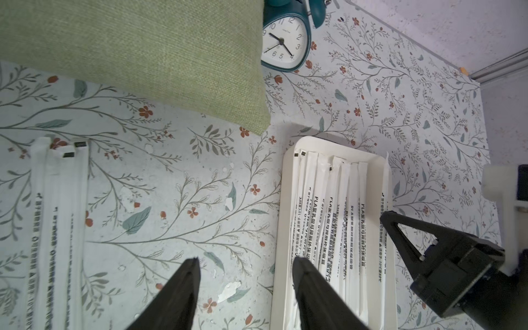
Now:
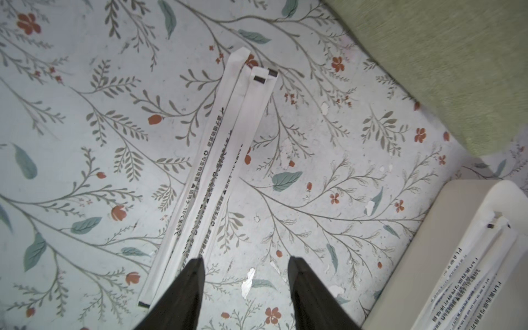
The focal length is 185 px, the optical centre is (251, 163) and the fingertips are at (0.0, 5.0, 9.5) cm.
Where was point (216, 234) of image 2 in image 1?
[80, 305]
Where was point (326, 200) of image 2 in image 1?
[185, 218]
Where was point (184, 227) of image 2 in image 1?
[36, 318]
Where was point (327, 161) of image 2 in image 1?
[171, 186]
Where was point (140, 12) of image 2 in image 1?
out of view
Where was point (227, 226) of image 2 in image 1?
[91, 291]
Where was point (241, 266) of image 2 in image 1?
[123, 320]
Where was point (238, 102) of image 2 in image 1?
[53, 181]
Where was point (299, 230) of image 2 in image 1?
[170, 255]
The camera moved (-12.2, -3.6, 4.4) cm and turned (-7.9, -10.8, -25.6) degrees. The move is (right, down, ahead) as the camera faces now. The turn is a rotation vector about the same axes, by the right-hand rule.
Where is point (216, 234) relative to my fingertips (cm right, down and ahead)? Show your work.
Same point in image 1: (80, 305)
Lens distortion: small
Without the rotation = (80, 305) rotated by (7.9, 10.8, 25.6) degrees = (113, 191)
Disparity in x = 113 - 216 = -103 px
Pixels from centre = 113 - 251 = -138 px
Depth = (focal length × move right - pixels from centre × move ahead) / disparity = (185 × (-12.2) - (-138) × 4.4) / (-103) = (-2257 - (-607.2)) / (-103) = -1649.8 / (-103) = 16.0 cm
Right of the camera ≈ -3.1 cm
Down from the camera ≈ 5.8 cm
From the fingertips = (right, down, depth) - fingertips = (-3.1, 5.8, 16.0) - (0.0, 5.0, 9.5) = (-3.1, 0.8, 6.5) cm
Is that point where the fingertips would close? no
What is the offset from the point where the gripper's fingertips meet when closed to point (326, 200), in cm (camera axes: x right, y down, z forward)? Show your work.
Same point in image 1: (185, 218)
Lens distortion: small
Without the rotation = (185, 218) rotated by (7.9, 10.8, 25.6) degrees = (212, 166)
Disparity in x = 212 - 326 = -114 px
Pixels from centre = 212 - 251 = -39 px
Depth = (focal length × move right - pixels from centre × move ahead) / disparity = (185 × (-12.2) - (-39) × 4.4) / (-114) = (-2257 - (-171.6)) / (-114) = -2085.4 / (-114) = 18.3 cm
Right of the camera ≈ 7.4 cm
Down from the camera ≈ 3.5 cm
From the fingertips = (right, down, depth) - fingertips = (7.4, 3.5, 18.3) - (0.0, 5.0, 9.5) = (7.4, -1.5, 8.8) cm
Is that point where the fingertips would close? no
